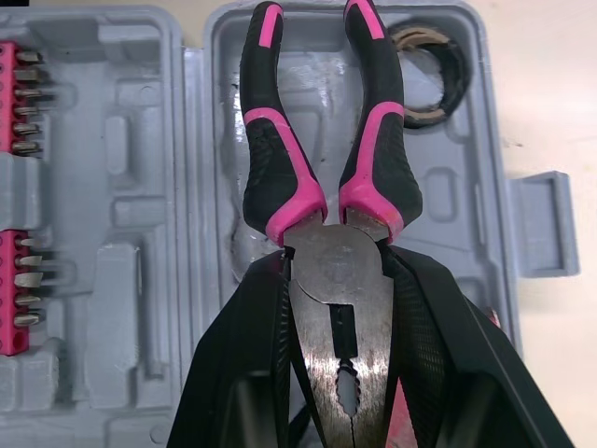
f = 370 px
1. is pixel (438, 16) further away than 20cm from cam
nope
2. Is pixel (445, 311) in front of pixel (74, 56), as seen from the camera?
yep
3. Find the depth of pixel (454, 253).
15.9cm
4. I need to know if pixel (148, 302) is closer than 30cm to the camera.
yep
5. What's the camera depth reading for pixel (212, 38)?
15.2cm
6. Guess how far pixel (167, 115) is from the lens.
14.8cm
